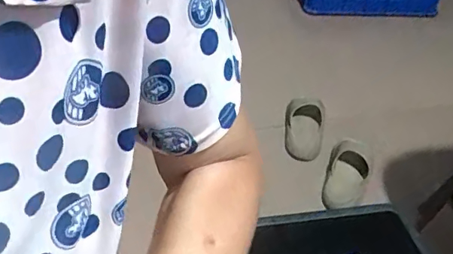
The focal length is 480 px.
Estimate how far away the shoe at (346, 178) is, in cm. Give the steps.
Edges: (351, 139), (331, 209)
Physical size across the view ≈ 18.8 cm
Apparent size = sqrt((351 - 331)^2 + (209 - 139)^2) = 73 px
Distance from the camera = focal length * physical size / apparent size = 480 * 18.8 / 73 = 123.6 cm
